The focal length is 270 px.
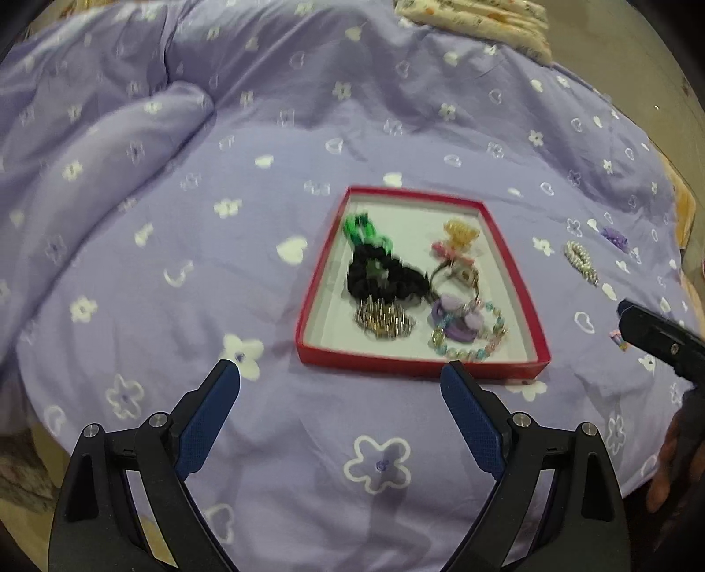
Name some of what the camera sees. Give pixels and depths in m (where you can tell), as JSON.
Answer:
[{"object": "bedspread", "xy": [176, 263], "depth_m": 0.283}, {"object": "patterned pillow", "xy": [476, 17]}, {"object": "green clip", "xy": [361, 229], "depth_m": 0.345}, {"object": "bead bracelet", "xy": [474, 349]}, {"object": "shallow red box", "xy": [338, 323], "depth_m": 0.242}]

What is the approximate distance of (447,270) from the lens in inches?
11.49

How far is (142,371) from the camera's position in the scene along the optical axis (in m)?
0.200

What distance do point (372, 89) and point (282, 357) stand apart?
568 mm

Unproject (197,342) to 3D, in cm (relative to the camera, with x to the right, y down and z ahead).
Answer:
(-13.0, 4.9, 22.1)

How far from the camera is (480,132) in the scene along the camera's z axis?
49.4 cm

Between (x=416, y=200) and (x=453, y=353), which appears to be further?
(x=416, y=200)

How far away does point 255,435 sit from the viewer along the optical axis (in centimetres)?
17.3

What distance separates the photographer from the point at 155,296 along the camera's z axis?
249 millimetres

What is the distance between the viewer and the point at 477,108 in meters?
0.472

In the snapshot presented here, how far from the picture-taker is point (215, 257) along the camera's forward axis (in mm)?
298

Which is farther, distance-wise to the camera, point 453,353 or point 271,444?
point 453,353

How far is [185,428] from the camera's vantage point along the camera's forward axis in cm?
6.4

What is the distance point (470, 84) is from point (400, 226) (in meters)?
0.462

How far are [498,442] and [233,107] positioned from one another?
761 millimetres

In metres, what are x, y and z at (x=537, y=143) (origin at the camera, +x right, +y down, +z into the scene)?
(0.488, -0.361, 0.466)

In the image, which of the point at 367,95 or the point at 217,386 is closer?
the point at 217,386

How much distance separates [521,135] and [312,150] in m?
0.507
